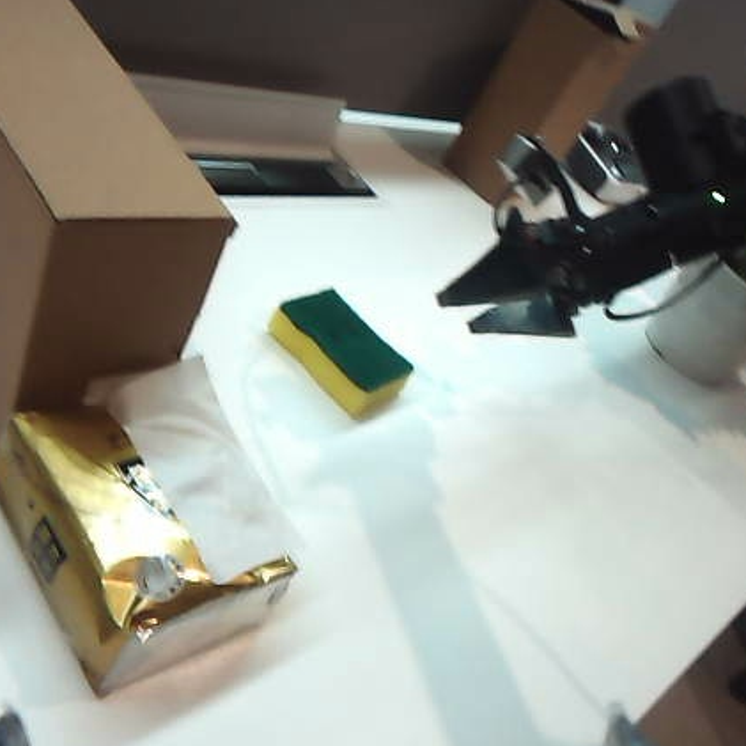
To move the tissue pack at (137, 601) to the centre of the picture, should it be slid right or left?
right
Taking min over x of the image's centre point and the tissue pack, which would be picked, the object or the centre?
the object
